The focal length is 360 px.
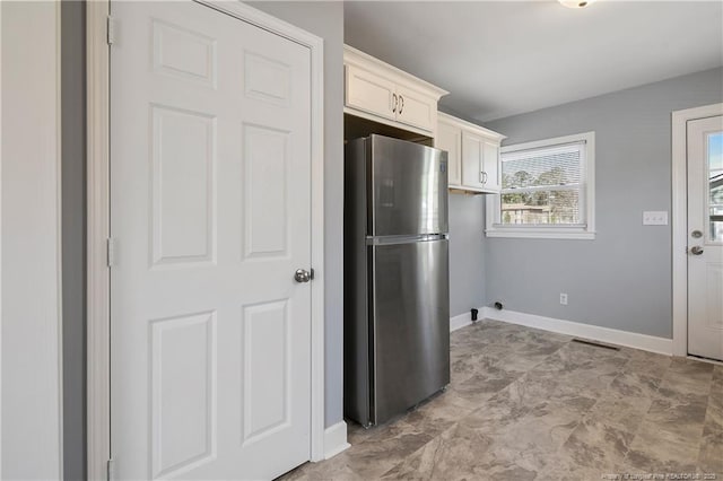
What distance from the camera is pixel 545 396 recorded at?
8.11 ft

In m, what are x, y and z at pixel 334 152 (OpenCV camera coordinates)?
(-0.14, -0.46, 1.89)

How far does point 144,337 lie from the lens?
129 centimetres

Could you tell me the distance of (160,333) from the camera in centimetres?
133

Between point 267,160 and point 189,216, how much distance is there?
0.42 metres

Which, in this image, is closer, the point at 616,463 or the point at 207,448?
the point at 207,448

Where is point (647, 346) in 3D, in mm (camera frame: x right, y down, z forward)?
(2671, 985, 3363)

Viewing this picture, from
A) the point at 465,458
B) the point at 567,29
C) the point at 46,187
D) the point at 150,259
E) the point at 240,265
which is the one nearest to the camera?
the point at 46,187

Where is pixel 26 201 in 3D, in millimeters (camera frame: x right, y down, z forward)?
(-991, -115, 1066)

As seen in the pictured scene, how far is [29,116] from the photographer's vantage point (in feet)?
3.50

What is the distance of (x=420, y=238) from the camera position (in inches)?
89.7

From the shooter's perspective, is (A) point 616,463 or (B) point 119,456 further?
(A) point 616,463

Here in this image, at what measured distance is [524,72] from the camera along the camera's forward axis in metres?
3.08

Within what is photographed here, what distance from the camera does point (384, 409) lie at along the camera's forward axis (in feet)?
6.86

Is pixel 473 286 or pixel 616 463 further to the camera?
pixel 473 286

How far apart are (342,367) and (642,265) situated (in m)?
3.12

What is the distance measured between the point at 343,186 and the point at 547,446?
70.8 inches

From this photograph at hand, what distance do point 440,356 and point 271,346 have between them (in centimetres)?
128

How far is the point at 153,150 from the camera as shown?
1.30 meters

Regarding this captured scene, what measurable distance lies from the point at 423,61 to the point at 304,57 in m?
1.46

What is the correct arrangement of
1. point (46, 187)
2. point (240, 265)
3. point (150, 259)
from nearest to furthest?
point (46, 187) < point (150, 259) < point (240, 265)

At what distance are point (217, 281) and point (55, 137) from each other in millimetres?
701

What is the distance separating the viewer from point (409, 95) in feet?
8.23
